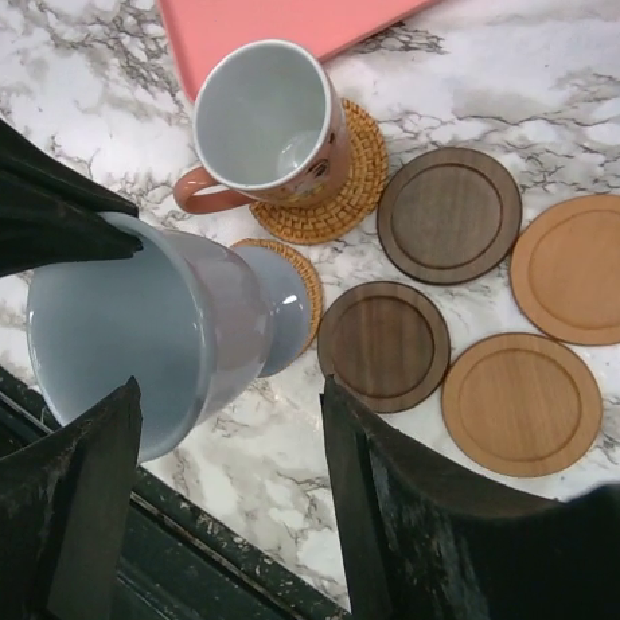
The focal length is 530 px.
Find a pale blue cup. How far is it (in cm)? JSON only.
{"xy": [167, 336], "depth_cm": 22.7}
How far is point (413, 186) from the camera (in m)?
0.35
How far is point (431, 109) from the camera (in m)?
0.35
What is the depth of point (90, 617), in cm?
10.1
